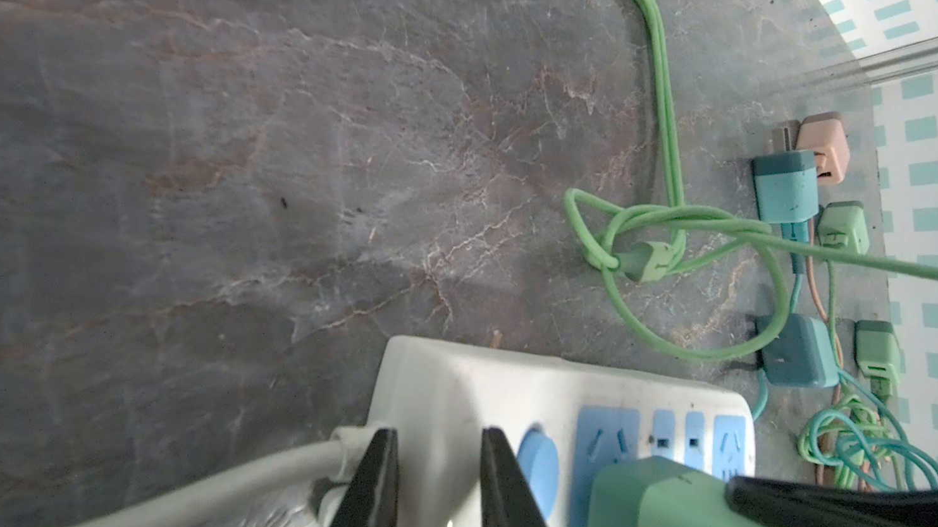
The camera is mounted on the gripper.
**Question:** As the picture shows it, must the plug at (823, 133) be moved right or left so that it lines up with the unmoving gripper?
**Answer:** left

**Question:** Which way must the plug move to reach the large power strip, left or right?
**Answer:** left

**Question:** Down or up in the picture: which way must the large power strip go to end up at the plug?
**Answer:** up

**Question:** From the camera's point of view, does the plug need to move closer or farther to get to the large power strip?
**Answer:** closer

